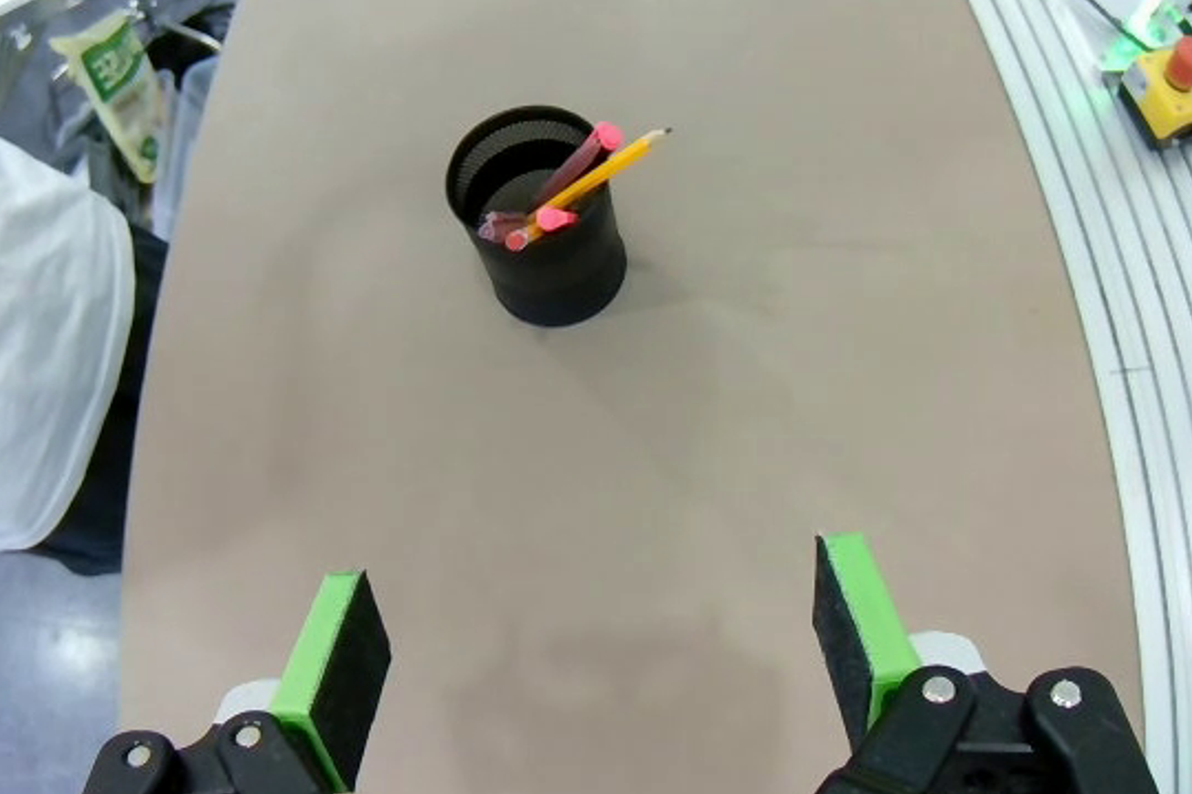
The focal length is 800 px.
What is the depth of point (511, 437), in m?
0.442
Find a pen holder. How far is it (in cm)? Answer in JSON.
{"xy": [563, 279], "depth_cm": 41.6}
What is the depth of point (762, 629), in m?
0.385
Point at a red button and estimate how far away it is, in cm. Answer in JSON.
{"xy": [1190, 58], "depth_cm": 51.1}
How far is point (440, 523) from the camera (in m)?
0.429
